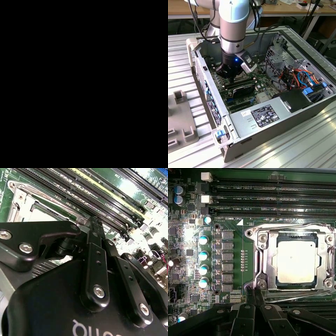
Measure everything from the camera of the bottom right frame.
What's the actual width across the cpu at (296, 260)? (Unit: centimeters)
4.0
